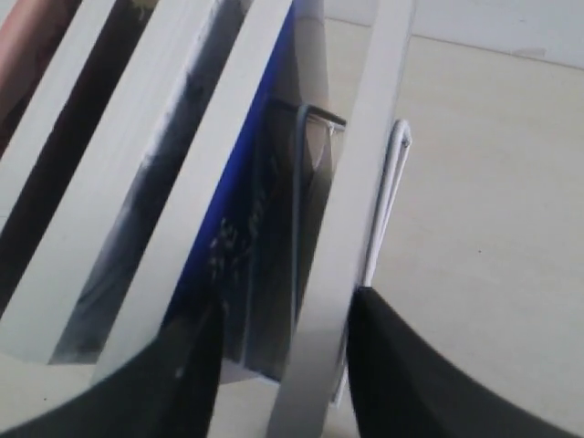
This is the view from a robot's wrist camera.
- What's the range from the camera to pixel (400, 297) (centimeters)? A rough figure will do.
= 30
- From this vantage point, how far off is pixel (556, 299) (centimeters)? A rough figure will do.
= 28
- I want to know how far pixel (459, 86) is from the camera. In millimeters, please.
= 343
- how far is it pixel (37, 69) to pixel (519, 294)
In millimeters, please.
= 283
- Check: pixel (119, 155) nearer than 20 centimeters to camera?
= yes
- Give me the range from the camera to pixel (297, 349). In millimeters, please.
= 95
